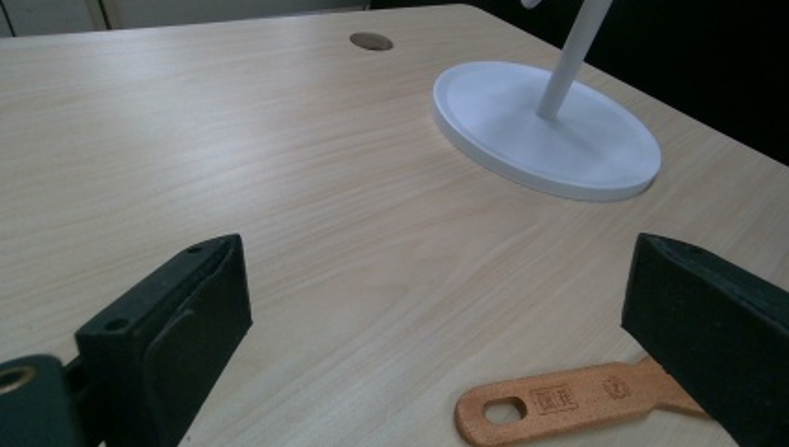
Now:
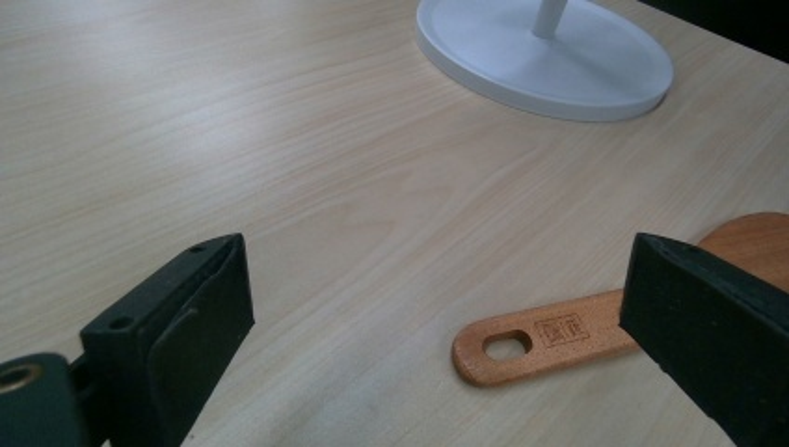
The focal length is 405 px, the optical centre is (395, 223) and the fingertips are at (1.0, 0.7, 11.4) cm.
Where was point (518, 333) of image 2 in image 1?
[515, 399]
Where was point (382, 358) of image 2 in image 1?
[392, 415]
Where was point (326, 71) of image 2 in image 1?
[350, 139]
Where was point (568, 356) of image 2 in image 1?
[558, 424]
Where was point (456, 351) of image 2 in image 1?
[459, 412]
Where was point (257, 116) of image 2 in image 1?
[287, 178]
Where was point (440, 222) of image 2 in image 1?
[448, 289]
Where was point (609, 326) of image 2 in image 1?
[596, 399]
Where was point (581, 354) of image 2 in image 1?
[570, 423]
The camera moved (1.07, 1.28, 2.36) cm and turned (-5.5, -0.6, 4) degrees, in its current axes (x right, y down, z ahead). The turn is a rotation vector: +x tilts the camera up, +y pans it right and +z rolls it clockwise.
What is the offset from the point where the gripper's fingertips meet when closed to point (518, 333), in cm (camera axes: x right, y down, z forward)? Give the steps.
Match in image 1: (515, 399)
Lens distortion: small, but the shift is too small to rely on once the turn is undone
Depth ≈ 15.9 cm
Right of the camera = (x - centre x) × depth / focal length = (518 - 395) × 15.9 / 405 = 4.8 cm
Down from the camera = (y - centre y) × depth / focal length = (333 - 223) × 15.9 / 405 = 4.3 cm
Offset = (right, down, depth) - fingertips = (4.8, 4.3, 15.9) - (1.0, 0.7, 11.4) = (3.8, 3.6, 4.5) cm
Between the fingers? no
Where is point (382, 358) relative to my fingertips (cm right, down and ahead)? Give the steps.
Match in image 1: (392, 415)
Lens distortion: small
Without the rotation = (392, 415) rotated by (5.5, 0.6, -4) degrees = (408, 369)
Disparity in x = 408 - 382 = 26 px
Pixels from centre = 408 - 395 = 13 px
Depth = (focal length × move right - pixels from centre × move ahead) / disparity = (405 × 1.07 - 13 × 2.36) / 26 = (433.35 - 30.68) / 26 = 402.67 / 26 = 15.5 cm
Right of the camera = (x - centre x) × depth / focal length = (382 - 395) × 15.5 / 405 = -0.5 cm
Down from the camera = (y - centre y) × depth / focal length = (358 - 223) × 15.5 / 405 = 5.2 cm
Offset = (right, down, depth) - fingertips = (-0.5, 5.2, 15.5) - (1.0, 0.7, 11.4) = (-1.5, 4.5, 4.1) cm
Between the fingers? no
